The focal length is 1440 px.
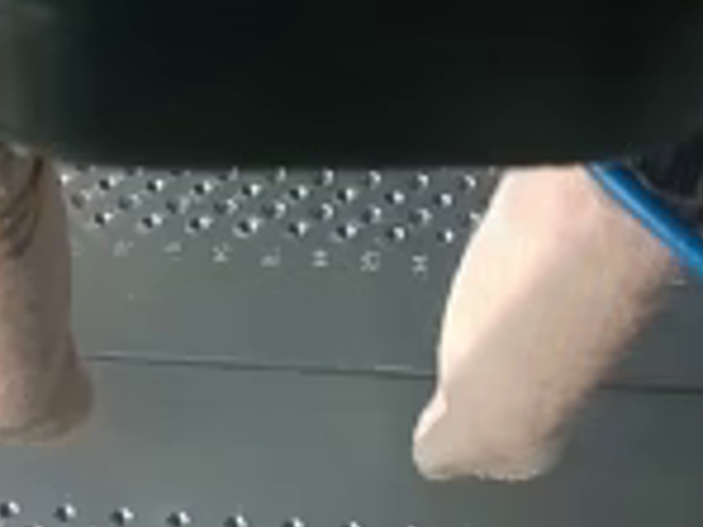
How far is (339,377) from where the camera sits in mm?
549

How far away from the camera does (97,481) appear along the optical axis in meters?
0.508

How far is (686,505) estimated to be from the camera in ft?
1.728

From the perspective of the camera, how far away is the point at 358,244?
59.3 cm

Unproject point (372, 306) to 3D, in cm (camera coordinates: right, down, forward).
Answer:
(0.8, 1.7, 57.3)

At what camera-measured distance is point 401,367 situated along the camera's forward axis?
1.819 ft

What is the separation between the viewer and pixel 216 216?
597 millimetres

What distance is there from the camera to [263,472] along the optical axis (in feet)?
1.696

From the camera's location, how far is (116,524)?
0.497m

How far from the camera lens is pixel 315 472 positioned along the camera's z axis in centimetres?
51.9
